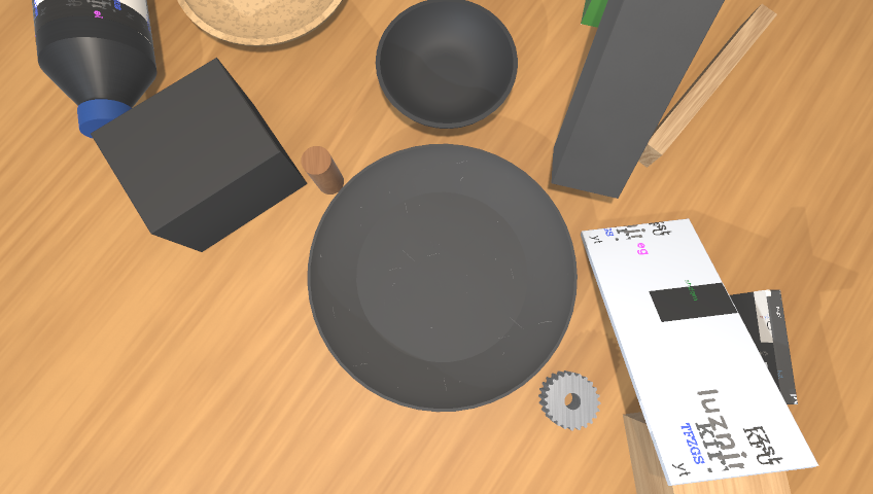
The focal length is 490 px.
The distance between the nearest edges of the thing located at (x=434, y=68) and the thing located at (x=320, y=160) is 5 cm.
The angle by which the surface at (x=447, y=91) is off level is 0 degrees.
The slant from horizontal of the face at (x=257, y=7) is 0 degrees.
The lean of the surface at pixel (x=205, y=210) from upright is 0 degrees.
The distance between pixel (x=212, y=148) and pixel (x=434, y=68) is 16 cm.
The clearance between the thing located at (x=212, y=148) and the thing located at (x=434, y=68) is 7 cm.
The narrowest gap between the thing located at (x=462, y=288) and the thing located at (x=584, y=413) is 1 cm.
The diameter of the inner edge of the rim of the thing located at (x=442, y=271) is 16 cm.
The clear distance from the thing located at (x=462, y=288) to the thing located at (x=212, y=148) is 3 cm.
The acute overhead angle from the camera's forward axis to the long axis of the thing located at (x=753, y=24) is 40 degrees.
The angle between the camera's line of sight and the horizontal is 80 degrees.
